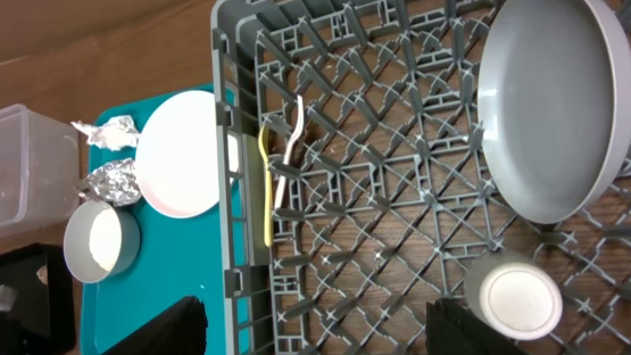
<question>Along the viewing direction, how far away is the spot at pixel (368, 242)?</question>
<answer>434 millimetres.</answer>
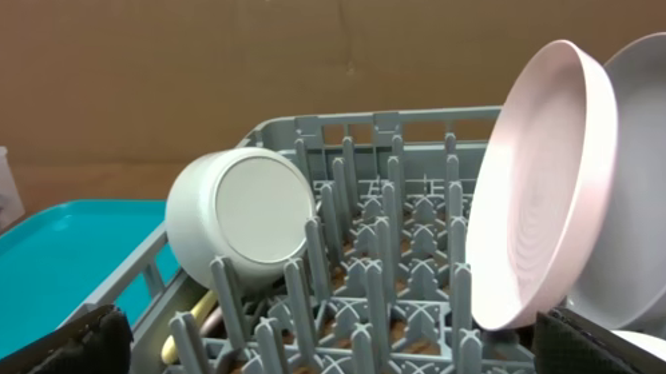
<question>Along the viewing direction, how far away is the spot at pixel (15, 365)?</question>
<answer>66 millimetres.</answer>
